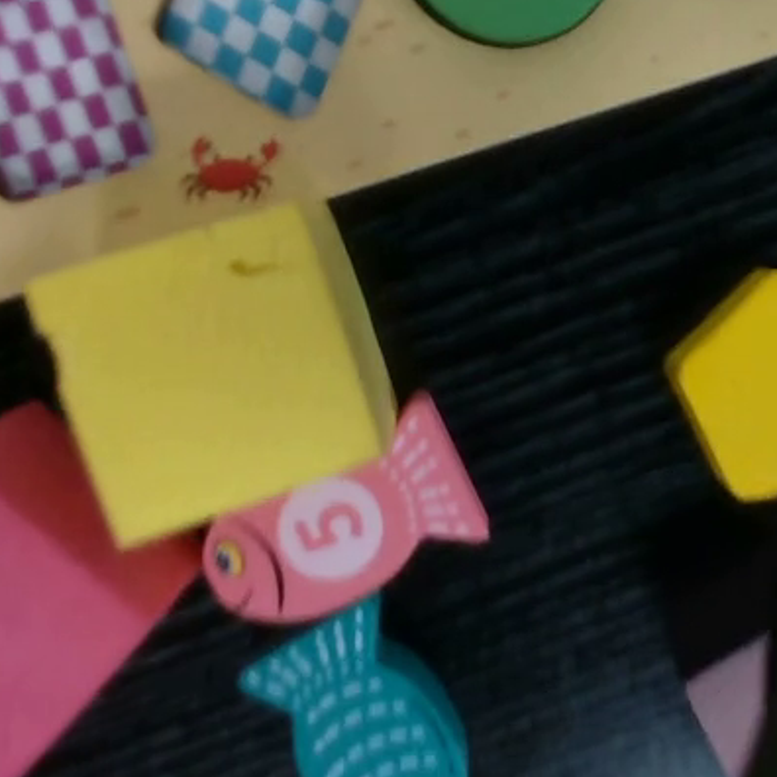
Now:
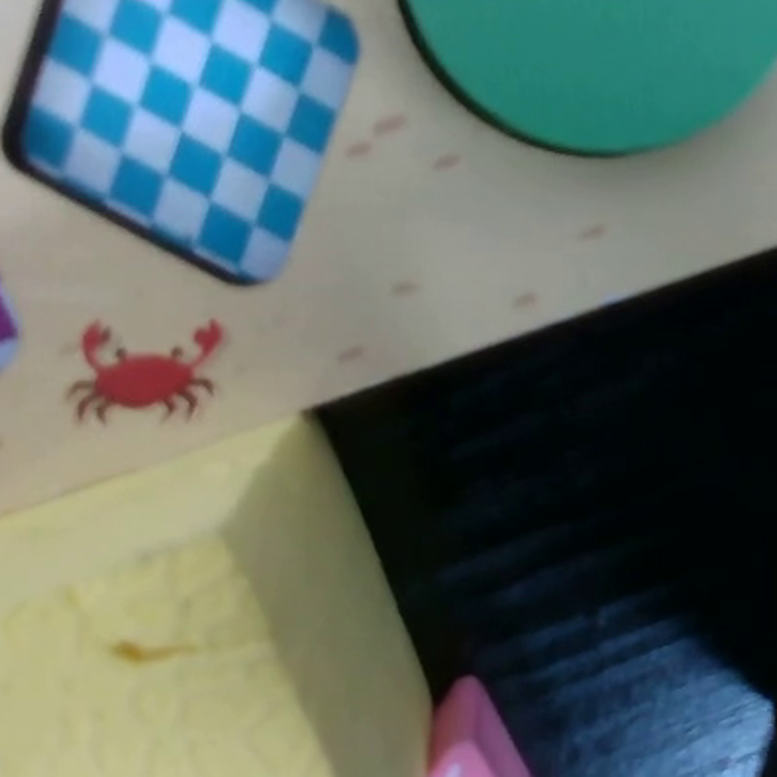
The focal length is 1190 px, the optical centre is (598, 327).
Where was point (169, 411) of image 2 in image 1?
[243, 195]
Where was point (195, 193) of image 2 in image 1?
[263, 67]
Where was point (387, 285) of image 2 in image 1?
[378, 123]
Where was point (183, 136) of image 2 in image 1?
[259, 32]
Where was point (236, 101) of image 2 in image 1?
[292, 13]
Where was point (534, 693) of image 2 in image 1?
[464, 405]
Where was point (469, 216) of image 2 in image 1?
[429, 83]
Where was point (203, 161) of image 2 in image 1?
[269, 48]
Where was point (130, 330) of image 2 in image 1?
[222, 144]
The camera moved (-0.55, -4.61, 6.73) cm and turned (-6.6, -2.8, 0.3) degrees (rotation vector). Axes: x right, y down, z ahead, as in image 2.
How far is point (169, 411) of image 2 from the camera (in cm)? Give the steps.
Same point in image 1: (243, 195)
Lens distortion: small
Corrected for the turn = (243, 195) rotated by (6.6, 2.8, -0.3) degrees = (298, 58)
Disparity in y = 58 − 411 = -353 px
Pixels from centre = 58 − 327 = -269 px
Depth = (focal length × move down − pixels from centre × move ahead) / disparity = (1190 × (-4.61) − (-269) × 6.73) / (-353) = (-5485.9 − (-1810.37)) / (-353) = -3675.53 / (-353) = 10.4 cm
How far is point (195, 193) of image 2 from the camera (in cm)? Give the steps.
Same point in image 1: (263, 67)
Lens distortion: small
Corrected for the turn = (263, 67) rotated by (6.6, 2.8, -0.3) degrees = (314, -75)
Disparity in y = -75 − 193 = -268 px
Pixels from centre = -75 − 327 = -402 px
Depth = (focal length × move down − pixels from centre × move ahead) / disparity = (1190 × (-4.61) − (-402) × 6.73) / (-268) = (-5485.9 − (-2705.46)) / (-268) = -2780.44 / (-268) = 10.4 cm
